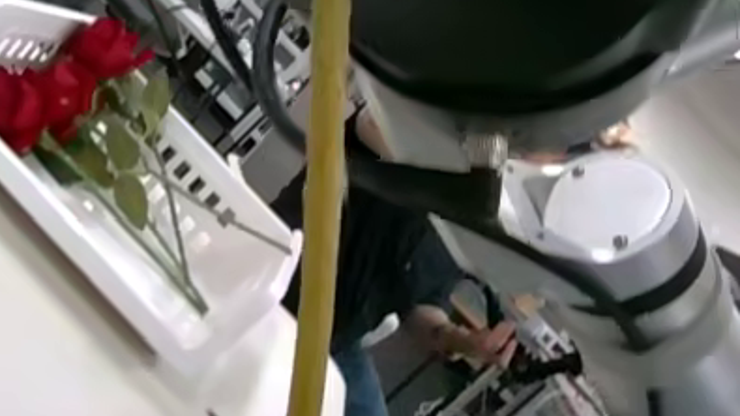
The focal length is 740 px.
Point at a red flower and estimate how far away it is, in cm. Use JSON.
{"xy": [66, 92], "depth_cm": 70.6}
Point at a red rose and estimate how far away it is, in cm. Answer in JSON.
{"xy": [107, 47], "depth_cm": 78.7}
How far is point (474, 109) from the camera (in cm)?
15.6
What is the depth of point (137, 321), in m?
0.599
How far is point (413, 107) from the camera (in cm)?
16.8
